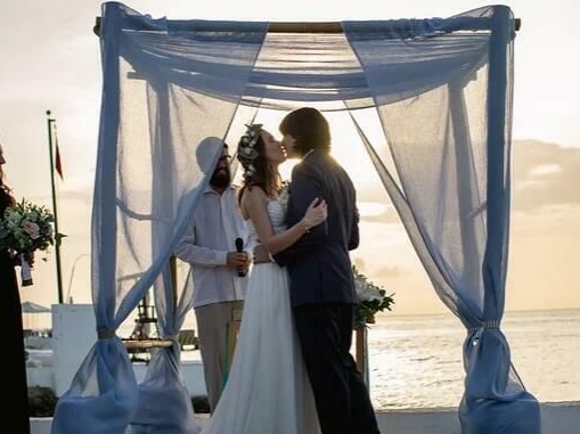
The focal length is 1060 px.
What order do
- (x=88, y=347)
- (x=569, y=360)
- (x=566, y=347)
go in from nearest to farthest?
(x=88, y=347) → (x=569, y=360) → (x=566, y=347)

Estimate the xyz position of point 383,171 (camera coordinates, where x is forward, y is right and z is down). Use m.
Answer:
(6.37, 0.56, -0.27)

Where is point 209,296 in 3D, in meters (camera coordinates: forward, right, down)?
(7.04, -0.54, 0.53)

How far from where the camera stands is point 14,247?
226 inches

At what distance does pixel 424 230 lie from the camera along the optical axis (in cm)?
623

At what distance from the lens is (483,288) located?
6.17 m

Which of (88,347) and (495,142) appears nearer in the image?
(495,142)

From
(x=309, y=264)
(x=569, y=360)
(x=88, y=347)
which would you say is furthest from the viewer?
(x=569, y=360)

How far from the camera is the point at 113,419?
603 cm

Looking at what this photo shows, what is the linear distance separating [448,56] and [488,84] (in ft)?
0.96

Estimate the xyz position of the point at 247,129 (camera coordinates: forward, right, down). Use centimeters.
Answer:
(631, -25, -52)

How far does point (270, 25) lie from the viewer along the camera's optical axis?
6.37 m

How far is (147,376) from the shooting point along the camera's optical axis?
7.56 m

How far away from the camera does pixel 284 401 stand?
5.84 m

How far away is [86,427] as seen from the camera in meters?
5.99

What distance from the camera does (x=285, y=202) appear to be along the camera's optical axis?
6014 millimetres

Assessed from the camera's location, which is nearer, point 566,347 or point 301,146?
point 301,146

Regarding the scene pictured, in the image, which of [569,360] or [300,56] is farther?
[569,360]

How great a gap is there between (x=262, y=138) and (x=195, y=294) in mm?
1416

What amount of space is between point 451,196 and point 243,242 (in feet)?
5.19

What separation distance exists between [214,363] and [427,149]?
202cm

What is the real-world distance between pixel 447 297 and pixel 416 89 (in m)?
1.24

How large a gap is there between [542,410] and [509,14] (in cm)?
300
